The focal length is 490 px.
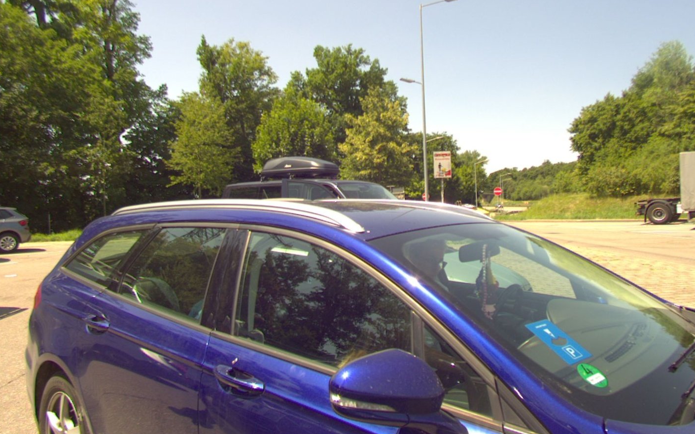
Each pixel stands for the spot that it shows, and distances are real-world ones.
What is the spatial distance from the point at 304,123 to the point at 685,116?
95.2ft

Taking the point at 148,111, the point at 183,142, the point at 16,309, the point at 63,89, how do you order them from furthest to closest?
1. the point at 148,111
2. the point at 183,142
3. the point at 63,89
4. the point at 16,309

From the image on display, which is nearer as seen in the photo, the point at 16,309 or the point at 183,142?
the point at 16,309

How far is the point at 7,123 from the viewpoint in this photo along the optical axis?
94.3 ft

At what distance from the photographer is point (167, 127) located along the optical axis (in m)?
38.9

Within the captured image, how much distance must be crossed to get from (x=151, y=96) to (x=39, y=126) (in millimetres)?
16234

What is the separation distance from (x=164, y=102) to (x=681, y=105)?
42746mm

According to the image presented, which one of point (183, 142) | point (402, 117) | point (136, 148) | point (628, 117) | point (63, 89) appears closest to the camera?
point (402, 117)

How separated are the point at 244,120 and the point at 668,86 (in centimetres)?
4014

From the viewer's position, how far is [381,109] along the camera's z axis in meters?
24.8

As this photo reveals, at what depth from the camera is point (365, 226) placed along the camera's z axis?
100 inches

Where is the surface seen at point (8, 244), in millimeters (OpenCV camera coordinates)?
(-10995, 838, 16049)

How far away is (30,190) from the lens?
87.2ft

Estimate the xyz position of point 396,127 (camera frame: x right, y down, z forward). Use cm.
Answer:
(243, -432, 2415)

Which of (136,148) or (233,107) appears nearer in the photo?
(136,148)

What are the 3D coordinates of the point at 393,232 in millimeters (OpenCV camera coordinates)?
(234, 74, 2513)

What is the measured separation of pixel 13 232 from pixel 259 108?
34.3m

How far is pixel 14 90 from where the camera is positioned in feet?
86.2

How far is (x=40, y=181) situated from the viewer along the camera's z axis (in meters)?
29.6

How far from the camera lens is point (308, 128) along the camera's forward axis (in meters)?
35.0

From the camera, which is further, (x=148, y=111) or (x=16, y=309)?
(x=148, y=111)

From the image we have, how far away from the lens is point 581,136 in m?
47.0

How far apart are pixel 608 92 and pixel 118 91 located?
4398 cm
